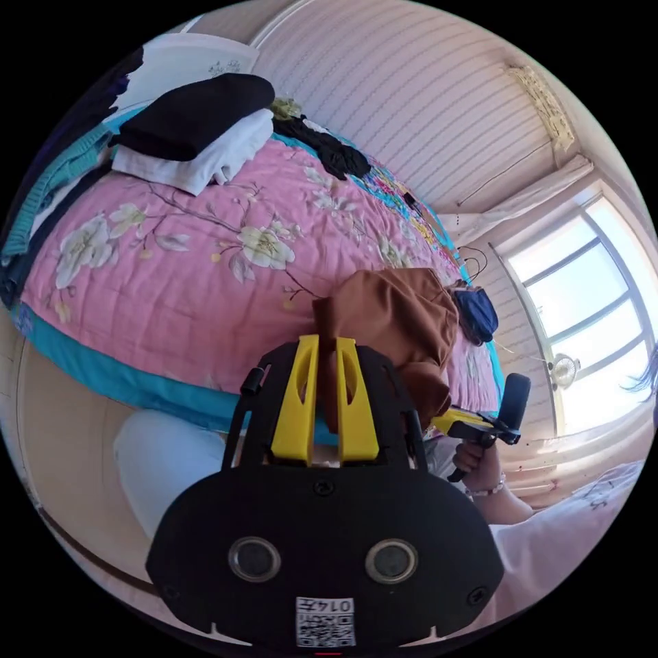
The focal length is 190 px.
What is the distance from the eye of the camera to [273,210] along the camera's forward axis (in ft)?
1.122

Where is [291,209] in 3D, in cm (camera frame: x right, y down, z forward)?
(-9.3, -28.9, 38.1)

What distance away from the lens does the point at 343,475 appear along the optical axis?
0.049m

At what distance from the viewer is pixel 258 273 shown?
27.8cm

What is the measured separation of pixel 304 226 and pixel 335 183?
1.211ft

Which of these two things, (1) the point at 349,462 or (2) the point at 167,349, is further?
(2) the point at 167,349

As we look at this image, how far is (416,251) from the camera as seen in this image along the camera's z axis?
717mm

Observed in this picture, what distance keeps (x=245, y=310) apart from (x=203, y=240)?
0.452ft

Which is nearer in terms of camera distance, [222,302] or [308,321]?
[222,302]

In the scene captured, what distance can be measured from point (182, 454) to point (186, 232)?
30.8cm

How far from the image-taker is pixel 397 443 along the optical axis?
6.3cm

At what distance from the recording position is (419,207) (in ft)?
4.346

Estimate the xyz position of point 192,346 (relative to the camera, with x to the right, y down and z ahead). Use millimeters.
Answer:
(-169, 12, 198)

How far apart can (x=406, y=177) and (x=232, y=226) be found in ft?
7.152

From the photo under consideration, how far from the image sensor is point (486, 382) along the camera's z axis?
727 mm

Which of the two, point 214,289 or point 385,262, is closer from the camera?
point 214,289

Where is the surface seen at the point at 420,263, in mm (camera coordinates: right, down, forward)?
(354, -292, 698)

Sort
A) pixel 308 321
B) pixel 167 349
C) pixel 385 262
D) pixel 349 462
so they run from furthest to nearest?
pixel 385 262
pixel 308 321
pixel 167 349
pixel 349 462

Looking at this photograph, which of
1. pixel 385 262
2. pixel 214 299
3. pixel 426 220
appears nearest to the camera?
pixel 214 299

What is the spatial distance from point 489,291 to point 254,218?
2295mm

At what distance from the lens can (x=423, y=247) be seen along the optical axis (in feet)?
2.744

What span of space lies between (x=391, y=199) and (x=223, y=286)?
1.132m

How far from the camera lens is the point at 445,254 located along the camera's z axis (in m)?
1.168
